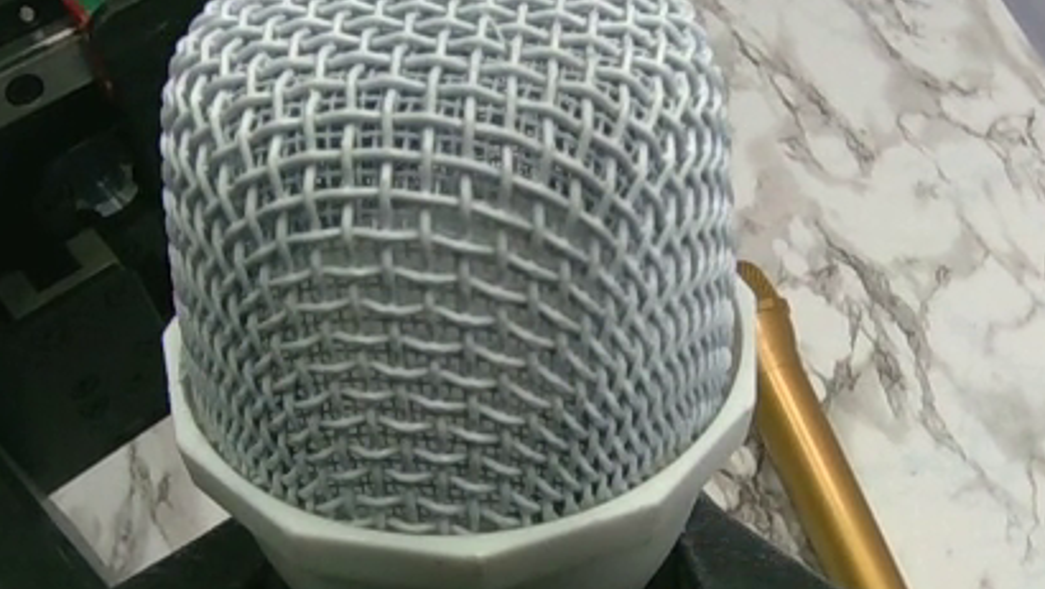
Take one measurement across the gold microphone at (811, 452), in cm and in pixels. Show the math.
Real size ≈ 3.3 cm
Edges: (774, 468), (838, 441)
Size in the image = √((838 − 774)² + (468 − 441)²) = 69 px
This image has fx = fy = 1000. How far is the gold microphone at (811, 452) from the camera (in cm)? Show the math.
Depth = focal length × real size / size in the image = 1000 × 3.3 / 69 = 47.8 cm
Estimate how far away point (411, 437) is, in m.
0.068
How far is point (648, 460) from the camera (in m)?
0.073
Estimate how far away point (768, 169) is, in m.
0.610
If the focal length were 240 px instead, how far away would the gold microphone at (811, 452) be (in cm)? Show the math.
Depth = focal length × real size / size in the image = 240 × 3.3 / 69 = 11.5 cm
